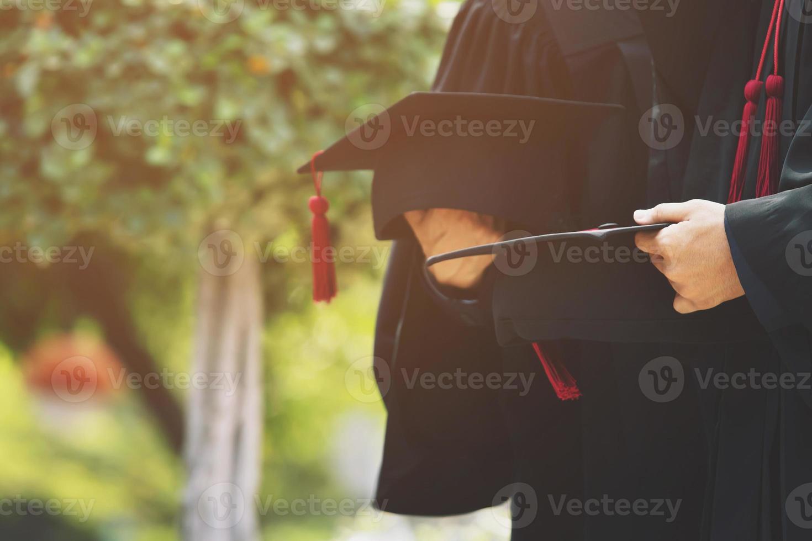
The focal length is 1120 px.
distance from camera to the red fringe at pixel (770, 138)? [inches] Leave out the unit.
38.8
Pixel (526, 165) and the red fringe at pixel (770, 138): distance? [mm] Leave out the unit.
250
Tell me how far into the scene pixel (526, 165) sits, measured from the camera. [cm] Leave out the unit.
113.7
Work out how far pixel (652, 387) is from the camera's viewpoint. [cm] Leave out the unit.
111.0
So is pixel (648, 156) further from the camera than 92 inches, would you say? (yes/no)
no
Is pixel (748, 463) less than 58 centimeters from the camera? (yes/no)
no
